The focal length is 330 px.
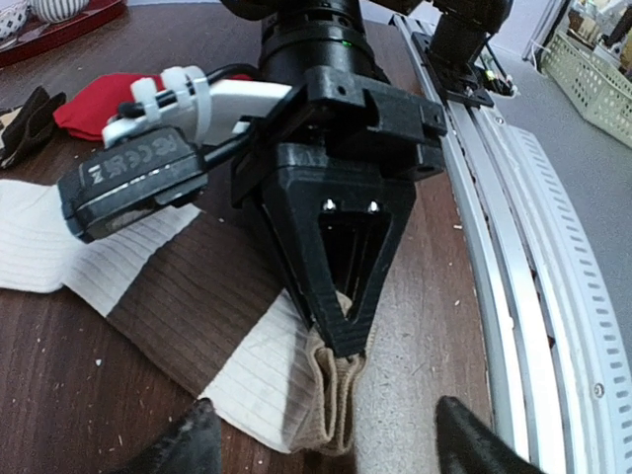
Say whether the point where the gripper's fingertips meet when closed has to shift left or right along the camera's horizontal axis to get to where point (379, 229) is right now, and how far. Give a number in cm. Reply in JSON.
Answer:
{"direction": "right", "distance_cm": 2.3}

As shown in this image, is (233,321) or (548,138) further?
(548,138)

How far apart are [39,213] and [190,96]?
0.154 meters

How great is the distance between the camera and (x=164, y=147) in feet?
0.321

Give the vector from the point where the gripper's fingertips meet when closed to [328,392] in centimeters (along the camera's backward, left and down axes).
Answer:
(-3.4, 0.0, 0.7)

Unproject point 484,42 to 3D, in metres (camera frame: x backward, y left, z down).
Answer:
(-0.320, -0.193, -0.247)

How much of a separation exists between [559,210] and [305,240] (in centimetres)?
24.9

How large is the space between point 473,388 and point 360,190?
118 millimetres

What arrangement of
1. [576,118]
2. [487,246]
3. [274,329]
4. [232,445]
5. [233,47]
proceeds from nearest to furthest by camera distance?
[232,445] < [274,329] < [487,246] < [233,47] < [576,118]

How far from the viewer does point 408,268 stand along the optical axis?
18.8 cm

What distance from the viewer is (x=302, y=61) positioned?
12.8 cm

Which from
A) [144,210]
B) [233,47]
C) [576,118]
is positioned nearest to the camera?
[144,210]

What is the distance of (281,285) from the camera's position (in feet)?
0.551

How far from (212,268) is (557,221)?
0.876 feet

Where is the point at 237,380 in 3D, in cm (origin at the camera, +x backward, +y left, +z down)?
(-13.7, 3.9, 6.0)

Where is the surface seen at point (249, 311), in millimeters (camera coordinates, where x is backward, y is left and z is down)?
(-157, 37, 32)

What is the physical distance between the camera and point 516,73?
0.436 m

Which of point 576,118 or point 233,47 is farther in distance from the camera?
point 576,118

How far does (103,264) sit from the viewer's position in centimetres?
15.2

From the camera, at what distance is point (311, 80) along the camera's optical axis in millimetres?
97

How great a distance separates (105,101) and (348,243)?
0.227 meters

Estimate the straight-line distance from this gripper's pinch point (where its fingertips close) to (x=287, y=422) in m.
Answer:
0.047

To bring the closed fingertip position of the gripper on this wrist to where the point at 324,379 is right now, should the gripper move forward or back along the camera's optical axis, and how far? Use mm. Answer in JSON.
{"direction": "forward", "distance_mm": 37}

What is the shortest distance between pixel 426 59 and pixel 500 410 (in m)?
0.385

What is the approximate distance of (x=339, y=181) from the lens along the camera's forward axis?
12.2 cm

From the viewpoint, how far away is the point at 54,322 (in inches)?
5.17

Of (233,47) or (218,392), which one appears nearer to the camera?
(218,392)
